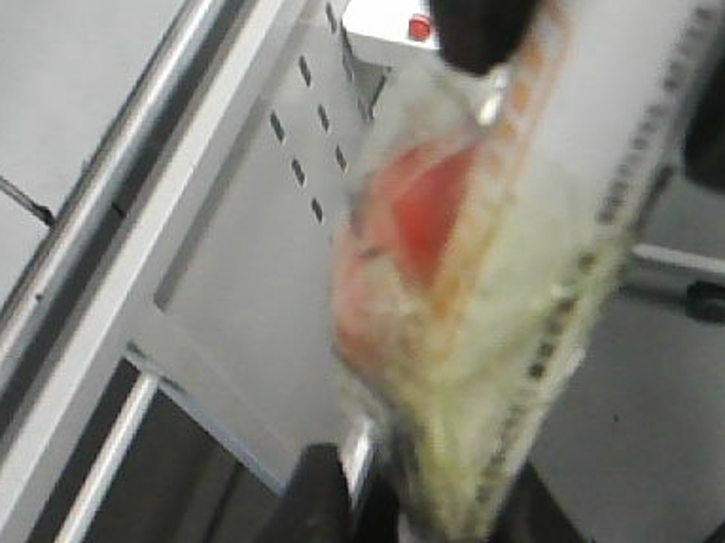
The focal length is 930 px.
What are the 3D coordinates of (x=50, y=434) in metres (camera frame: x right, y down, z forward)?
(-0.121, 0.063, 0.374)

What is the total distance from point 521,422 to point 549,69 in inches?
1.29

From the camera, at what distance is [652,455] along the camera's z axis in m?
1.076

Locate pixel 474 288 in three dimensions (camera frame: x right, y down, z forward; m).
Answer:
(0.009, 0.001, 0.076)

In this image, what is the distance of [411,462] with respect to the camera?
0.087 m

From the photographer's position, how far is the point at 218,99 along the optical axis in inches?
17.09

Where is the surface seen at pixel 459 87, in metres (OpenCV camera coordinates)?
(0.008, -0.016, 0.079)

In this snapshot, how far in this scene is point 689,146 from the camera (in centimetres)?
7.3

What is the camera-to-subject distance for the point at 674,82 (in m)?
0.068

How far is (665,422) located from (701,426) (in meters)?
0.040

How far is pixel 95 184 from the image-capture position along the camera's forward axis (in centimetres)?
36.7

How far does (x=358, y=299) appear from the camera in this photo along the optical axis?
8.7 cm

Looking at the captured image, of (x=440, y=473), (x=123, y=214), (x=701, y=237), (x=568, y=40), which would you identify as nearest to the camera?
(x=568, y=40)

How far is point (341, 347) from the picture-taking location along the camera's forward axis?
9.1cm

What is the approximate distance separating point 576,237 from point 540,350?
1.1 centimetres

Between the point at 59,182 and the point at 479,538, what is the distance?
294 mm

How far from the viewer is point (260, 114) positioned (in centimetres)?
48.4

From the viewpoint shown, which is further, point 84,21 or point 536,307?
point 84,21

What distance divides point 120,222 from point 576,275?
0.341 metres

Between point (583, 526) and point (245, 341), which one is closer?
point (245, 341)

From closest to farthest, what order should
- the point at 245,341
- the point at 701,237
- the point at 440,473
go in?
the point at 440,473, the point at 245,341, the point at 701,237

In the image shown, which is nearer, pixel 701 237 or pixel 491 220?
pixel 491 220
